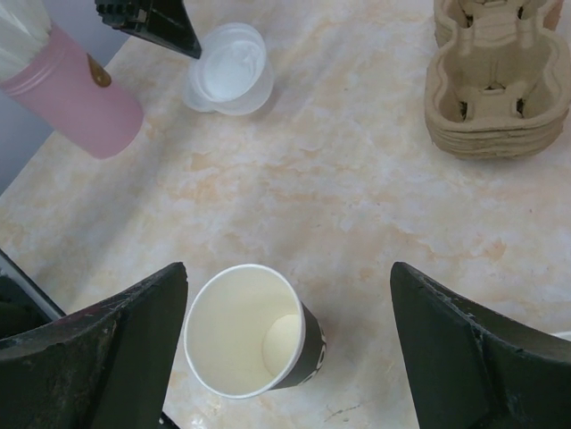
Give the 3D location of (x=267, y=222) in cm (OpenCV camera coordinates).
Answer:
(-1.9, 0.8, 42.1)

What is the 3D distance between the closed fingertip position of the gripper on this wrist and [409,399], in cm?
21.8

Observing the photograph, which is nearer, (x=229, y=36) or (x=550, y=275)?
(x=550, y=275)

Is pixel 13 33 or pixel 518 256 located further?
pixel 13 33

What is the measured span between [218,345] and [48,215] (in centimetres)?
40.8

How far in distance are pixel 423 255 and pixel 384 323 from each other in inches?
2.78

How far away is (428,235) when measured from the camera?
349 mm

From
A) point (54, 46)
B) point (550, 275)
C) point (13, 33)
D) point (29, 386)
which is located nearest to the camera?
point (29, 386)

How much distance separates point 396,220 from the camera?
0.367m

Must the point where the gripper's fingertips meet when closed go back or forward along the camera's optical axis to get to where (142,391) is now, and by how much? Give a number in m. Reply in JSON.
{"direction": "back", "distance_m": 0.043}

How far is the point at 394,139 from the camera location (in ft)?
1.333

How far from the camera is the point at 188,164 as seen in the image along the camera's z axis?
504 mm

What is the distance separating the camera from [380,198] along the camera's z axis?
0.383 m

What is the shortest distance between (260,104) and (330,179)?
118mm

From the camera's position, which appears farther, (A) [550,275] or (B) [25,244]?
(B) [25,244]

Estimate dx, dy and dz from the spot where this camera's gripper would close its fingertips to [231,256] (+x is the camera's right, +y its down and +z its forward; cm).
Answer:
(-5.9, 2.3, 27.0)

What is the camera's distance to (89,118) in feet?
1.693

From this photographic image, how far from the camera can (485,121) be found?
0.291m

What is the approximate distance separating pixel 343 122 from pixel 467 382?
0.386 m

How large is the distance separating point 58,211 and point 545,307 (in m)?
0.599

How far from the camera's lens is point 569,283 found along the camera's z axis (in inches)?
11.48

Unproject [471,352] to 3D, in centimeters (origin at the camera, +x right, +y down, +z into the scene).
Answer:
(4.0, 3.0, 8.0)

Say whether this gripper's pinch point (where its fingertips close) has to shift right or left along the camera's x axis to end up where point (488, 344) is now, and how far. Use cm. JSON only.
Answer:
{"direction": "right", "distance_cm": 3.9}

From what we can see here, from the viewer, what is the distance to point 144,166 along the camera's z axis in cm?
53.4

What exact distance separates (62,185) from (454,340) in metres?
0.624

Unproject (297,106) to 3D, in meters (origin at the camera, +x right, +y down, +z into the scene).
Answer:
(0.015, -0.133, 0.477)

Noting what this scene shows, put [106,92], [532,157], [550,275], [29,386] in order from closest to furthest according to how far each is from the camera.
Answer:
1. [29,386]
2. [550,275]
3. [532,157]
4. [106,92]
